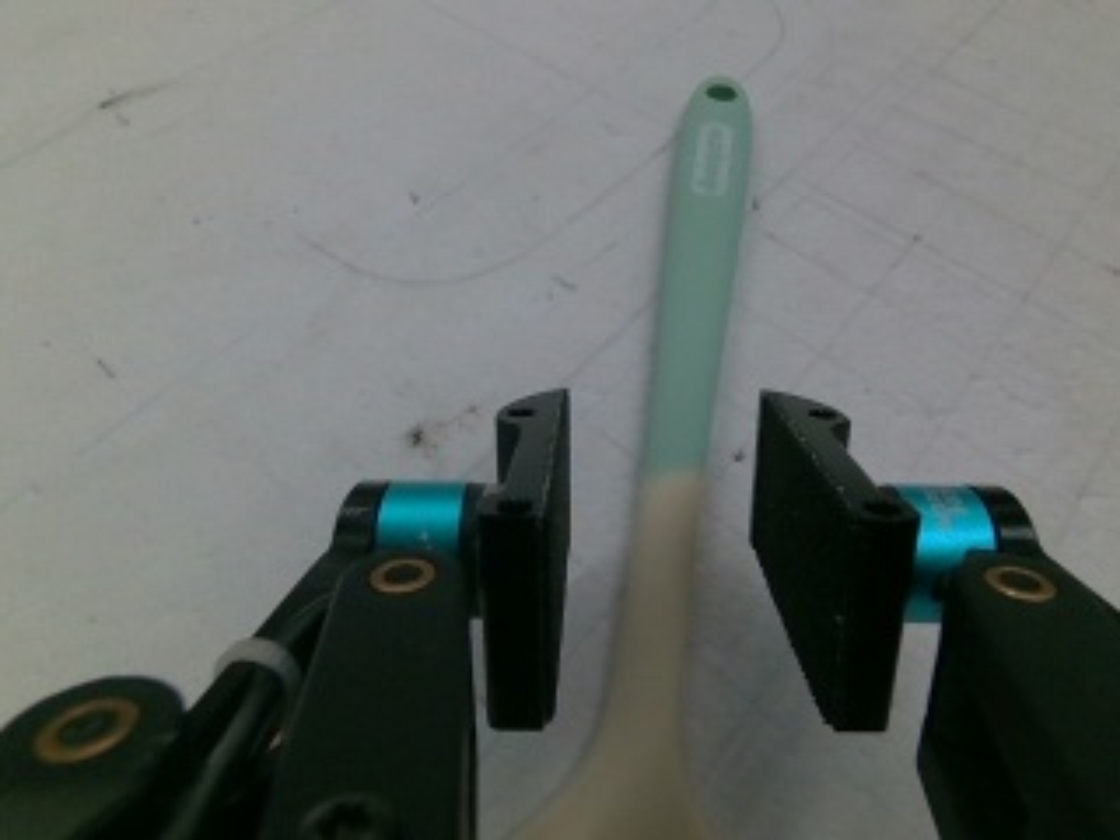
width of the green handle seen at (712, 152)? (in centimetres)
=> 1.3 cm
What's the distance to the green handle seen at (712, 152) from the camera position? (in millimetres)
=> 159 mm
